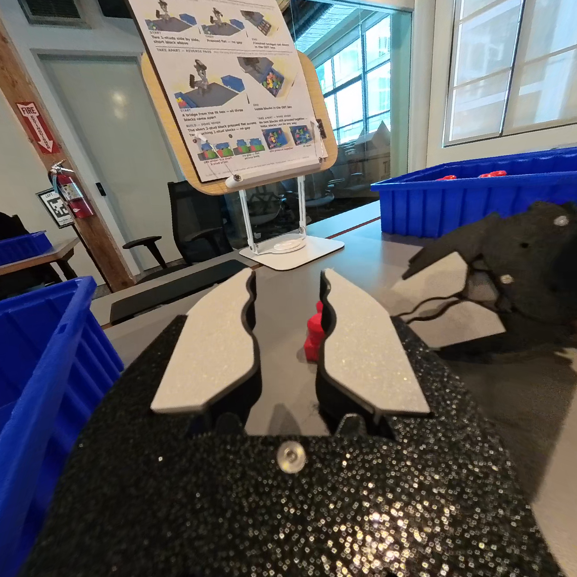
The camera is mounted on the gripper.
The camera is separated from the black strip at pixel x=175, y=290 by 462 mm.
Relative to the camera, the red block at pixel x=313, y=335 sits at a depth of 220 mm.
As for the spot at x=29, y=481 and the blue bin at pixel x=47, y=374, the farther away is the blue bin at pixel x=47, y=374.
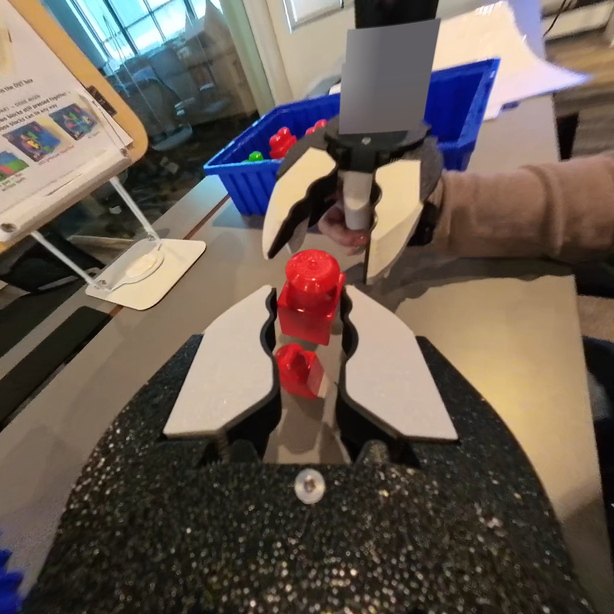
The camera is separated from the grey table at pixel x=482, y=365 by 224 mm.
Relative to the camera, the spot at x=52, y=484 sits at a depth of 268 mm.
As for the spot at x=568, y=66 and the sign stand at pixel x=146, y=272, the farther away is the spot at x=568, y=66.
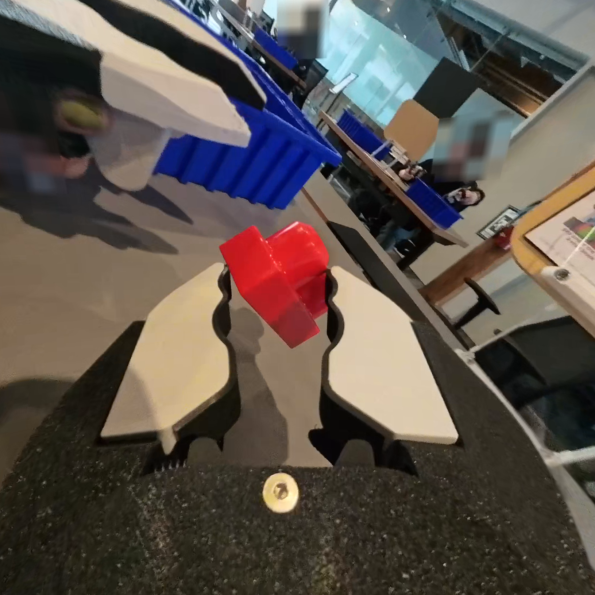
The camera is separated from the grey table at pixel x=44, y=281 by 148 mm.
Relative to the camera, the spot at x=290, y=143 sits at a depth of 318 mm.
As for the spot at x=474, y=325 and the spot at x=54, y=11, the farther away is the spot at x=474, y=325.
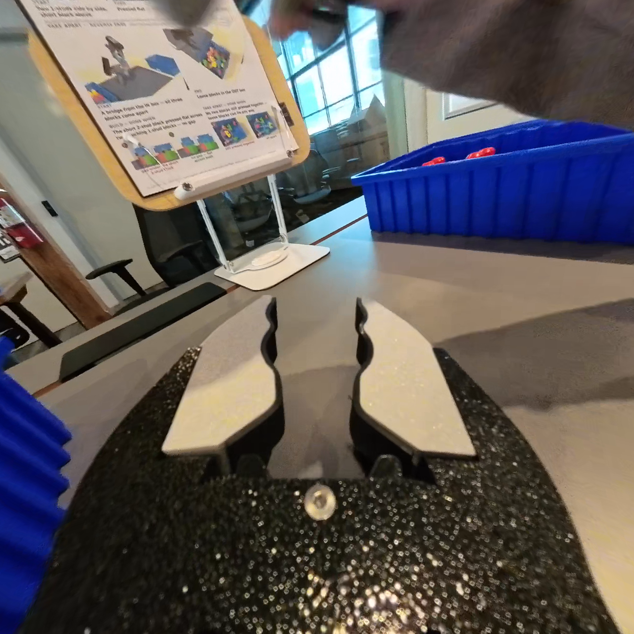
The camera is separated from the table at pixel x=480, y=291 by 273 mm.
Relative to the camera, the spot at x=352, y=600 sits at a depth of 39 mm.
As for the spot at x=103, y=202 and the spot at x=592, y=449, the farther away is the spot at x=103, y=202.
